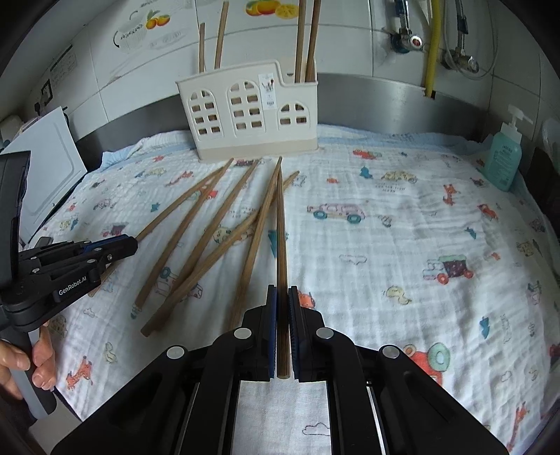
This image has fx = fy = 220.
which one closer to camera, the point at (194, 117) or the point at (372, 304)? Use a full sentence.

Between the point at (194, 117) and the point at (372, 304), the one more in the foreground is the point at (372, 304).

Which is farther out, the point at (257, 356) or the point at (378, 147)? Use a full sentence.

From the camera's viewpoint, the farther of the point at (257, 356) and the point at (378, 147) is the point at (378, 147).

Work out which of the point at (277, 235) and the point at (241, 124) is closer to the camera. Use a full sentence.

When the point at (277, 235) and the point at (241, 124) are compared by distance to the camera, the closer is the point at (277, 235).

Roughly how far is the point at (241, 124) from the point at (194, 117) in the actual scene? [meters] Use a full sentence.

Measured in 3D, the distance from the point at (241, 124) to the point at (194, 117) is 0.073 m.

Tell me the distance from the camera to the point at (136, 121). [meters] Use a full sentence.

The depth of the point at (136, 121) is 0.379 m.

Measure the point at (277, 235) to the point at (257, 356), straight line. [meters] Reply in plain English.

Straight-line distance, the point at (277, 235) to the point at (257, 356): 0.111 m.

